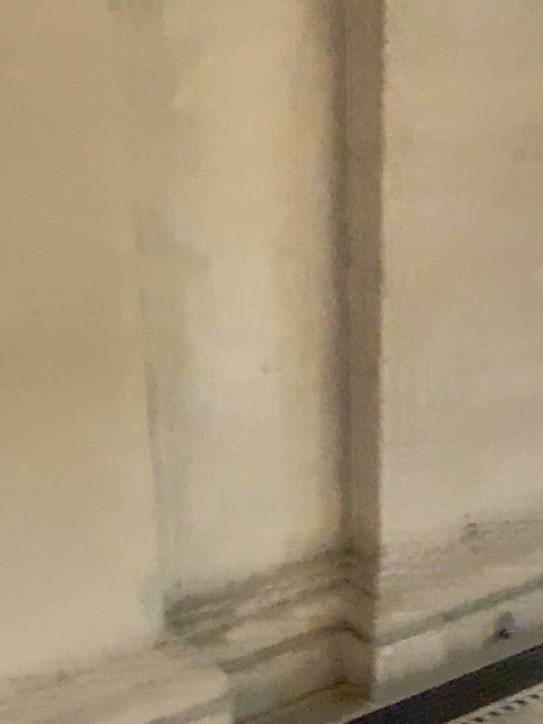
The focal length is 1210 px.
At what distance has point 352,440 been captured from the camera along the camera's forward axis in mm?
2670

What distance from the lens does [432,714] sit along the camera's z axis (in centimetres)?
260

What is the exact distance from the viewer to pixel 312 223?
8.21ft

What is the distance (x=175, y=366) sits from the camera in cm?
240

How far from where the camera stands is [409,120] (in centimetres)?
248

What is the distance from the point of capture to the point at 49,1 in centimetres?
197

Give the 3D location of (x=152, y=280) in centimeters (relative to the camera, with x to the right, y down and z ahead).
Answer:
(-23, -16, 233)

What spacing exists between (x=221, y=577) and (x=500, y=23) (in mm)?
1264

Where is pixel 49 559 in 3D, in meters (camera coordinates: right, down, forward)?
(-0.41, 0.37, 2.22)

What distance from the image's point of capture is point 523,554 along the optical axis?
9.47 ft

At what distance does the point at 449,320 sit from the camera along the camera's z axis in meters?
2.67

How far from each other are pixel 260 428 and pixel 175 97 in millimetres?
710

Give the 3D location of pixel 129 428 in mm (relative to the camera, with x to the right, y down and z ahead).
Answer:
(-269, 127, 2290)

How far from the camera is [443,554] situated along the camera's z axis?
278 centimetres
